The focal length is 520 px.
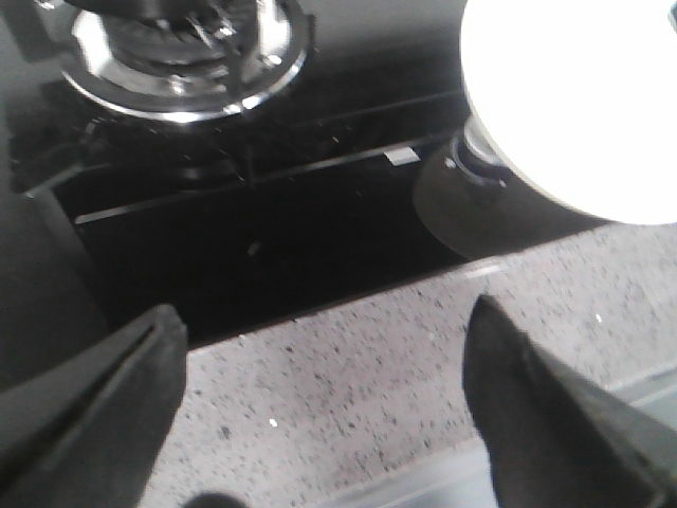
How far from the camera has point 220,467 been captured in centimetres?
23.2

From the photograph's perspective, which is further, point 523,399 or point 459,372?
point 459,372

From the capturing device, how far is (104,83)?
342 millimetres

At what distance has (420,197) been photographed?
0.322 meters

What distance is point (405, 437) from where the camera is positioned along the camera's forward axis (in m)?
0.244

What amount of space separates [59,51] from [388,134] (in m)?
0.225

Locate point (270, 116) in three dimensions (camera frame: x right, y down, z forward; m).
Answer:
(-0.047, -0.077, 0.352)

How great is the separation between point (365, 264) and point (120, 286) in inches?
5.19

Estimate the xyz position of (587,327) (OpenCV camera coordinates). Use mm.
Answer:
(134, 53, 283)

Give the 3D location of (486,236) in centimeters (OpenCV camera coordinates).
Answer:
(8.7, 0.4, 30.9)

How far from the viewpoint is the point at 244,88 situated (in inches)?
13.73

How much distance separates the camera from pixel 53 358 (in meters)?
0.252

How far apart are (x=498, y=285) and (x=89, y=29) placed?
32.5 cm

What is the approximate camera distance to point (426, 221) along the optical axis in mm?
312

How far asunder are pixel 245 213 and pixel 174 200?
1.71 inches

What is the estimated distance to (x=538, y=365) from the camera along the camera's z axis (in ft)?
0.283

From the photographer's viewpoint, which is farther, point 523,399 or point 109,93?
point 109,93

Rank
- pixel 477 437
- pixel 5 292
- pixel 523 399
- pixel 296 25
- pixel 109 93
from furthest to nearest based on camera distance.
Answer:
pixel 296 25 > pixel 109 93 > pixel 5 292 > pixel 477 437 > pixel 523 399

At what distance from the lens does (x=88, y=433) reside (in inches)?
2.89

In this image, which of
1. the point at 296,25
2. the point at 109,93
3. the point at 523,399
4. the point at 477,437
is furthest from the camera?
the point at 296,25

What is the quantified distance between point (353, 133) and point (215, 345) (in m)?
0.166

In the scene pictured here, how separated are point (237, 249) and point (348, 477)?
131 mm

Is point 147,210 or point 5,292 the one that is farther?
point 147,210
